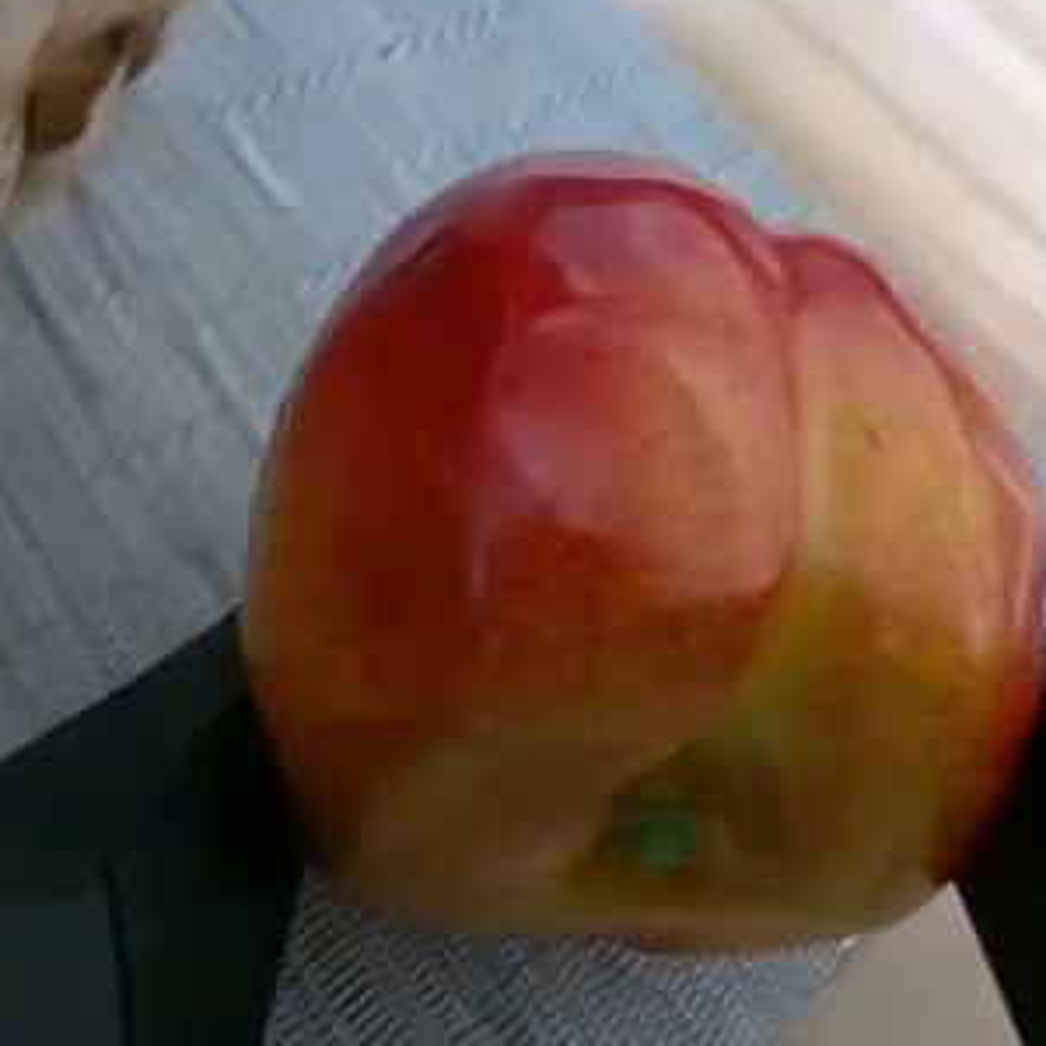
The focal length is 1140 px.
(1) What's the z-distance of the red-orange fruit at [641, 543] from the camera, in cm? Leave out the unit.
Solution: 6.9
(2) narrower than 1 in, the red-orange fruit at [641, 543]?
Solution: No.
